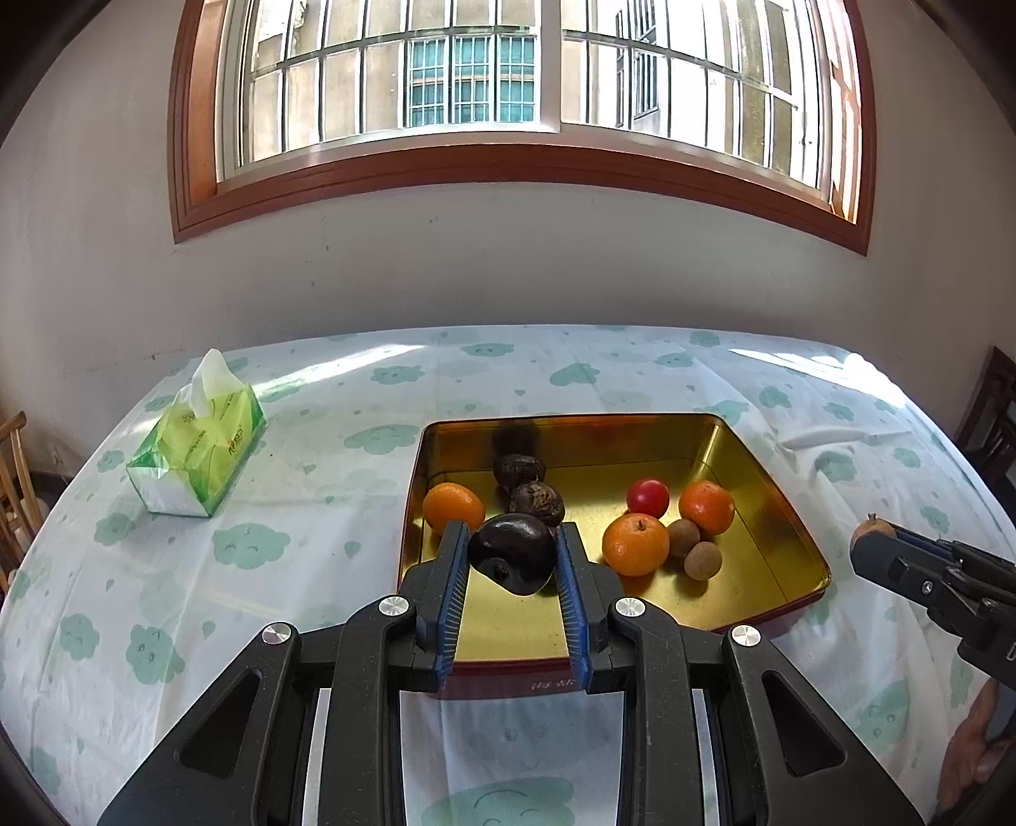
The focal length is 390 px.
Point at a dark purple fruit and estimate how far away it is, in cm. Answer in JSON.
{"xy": [513, 549], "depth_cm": 11.1}
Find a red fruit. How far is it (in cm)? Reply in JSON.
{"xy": [647, 497], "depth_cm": 25.0}
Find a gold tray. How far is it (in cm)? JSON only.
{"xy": [774, 572], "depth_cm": 21.1}
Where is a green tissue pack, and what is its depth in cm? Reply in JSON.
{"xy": [181, 471], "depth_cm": 22.3}
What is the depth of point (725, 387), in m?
0.41
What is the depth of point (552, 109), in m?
0.54
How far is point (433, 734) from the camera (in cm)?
14.5
